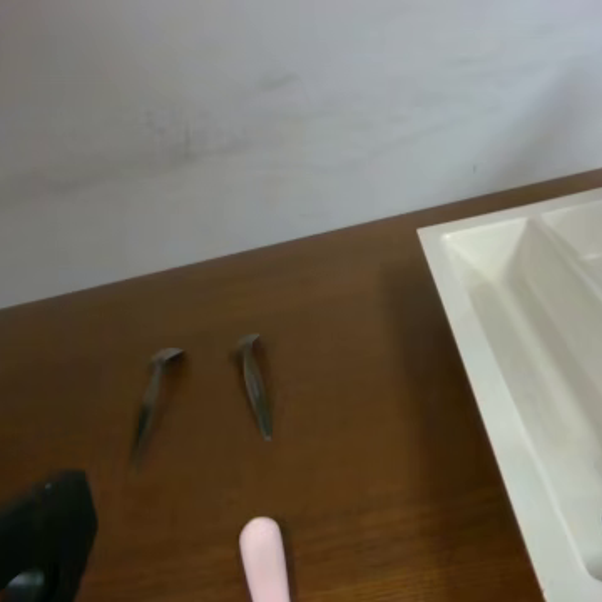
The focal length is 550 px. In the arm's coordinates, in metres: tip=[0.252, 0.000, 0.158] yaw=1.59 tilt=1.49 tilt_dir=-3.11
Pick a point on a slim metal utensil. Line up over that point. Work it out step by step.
Slim metal utensil: pixel (249, 370)
Going straight down, the gripper lands: below the image
Offset right in the image ≈ -0.120 m
Offset up in the image ≈ 0.275 m
Image right, in the arm's axes = (cos(yaw), sin(yaw)) = (cos(1.59), sin(1.59)) = (-0.019, 1.000)
Image up, in the arm's axes = (-sin(yaw), cos(yaw)) = (-1.000, -0.019)
Move = offset right × image right + offset up × image up = -0.120 × (-0.019, 1.000) + 0.275 × (-1.000, -0.019) = (-0.273, -0.125) m
New position = tip + move = (0.252, 0.000) + (-0.273, -0.125) = (-0.021, -0.125) m
Length of the move = √((-0.273)² + (-0.125)²) = 0.300 m
Already lined up (within 0.02 m)? 0.300 ≥ 0.02, so no
